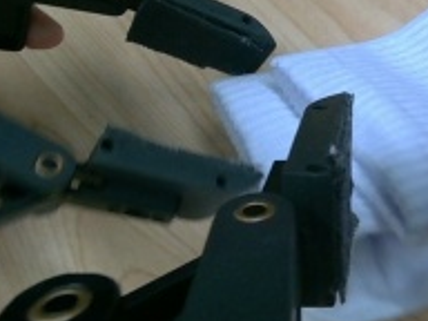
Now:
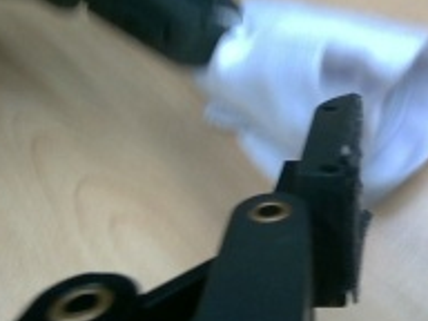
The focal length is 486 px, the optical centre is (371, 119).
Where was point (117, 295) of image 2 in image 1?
on the gripper
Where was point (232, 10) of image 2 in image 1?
moved
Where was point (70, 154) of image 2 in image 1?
[116, 221]
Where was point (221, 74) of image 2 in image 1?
moved
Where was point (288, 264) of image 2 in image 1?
on the gripper
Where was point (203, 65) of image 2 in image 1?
moved
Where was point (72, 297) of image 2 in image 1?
on the gripper
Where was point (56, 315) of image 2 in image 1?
on the gripper
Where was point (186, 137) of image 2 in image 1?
hidden
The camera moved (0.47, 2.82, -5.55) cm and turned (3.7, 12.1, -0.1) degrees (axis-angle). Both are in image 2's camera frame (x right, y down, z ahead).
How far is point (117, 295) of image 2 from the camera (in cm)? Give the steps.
Same point in image 1: it moves with the camera, so can't triangulate
Estimated depth ≈ 6.0 cm
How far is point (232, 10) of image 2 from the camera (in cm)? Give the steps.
Same point in image 1: it moved, so can't triangulate
Estimated depth ≈ 16.4 cm
